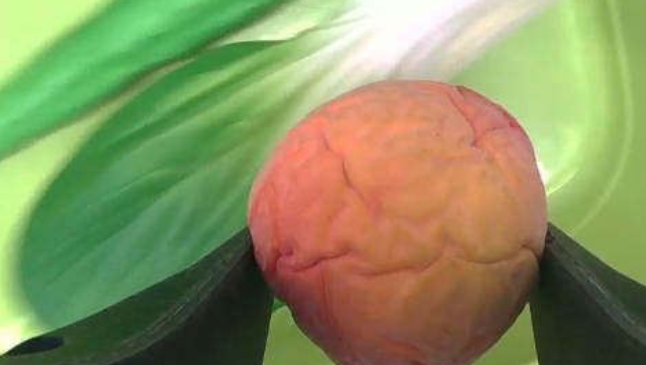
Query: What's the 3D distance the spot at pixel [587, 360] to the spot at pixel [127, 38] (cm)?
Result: The distance from the spot at pixel [587, 360] to the spot at pixel [127, 38] is 20 cm.
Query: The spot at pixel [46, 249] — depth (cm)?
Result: Relative to the camera, the spot at pixel [46, 249] sits at a depth of 22 cm.
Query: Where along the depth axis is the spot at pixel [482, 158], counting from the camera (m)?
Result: From where the picture was taken, the spot at pixel [482, 158] is about 0.11 m away.
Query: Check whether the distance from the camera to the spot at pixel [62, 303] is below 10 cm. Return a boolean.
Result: false
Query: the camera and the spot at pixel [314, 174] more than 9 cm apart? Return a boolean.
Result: true
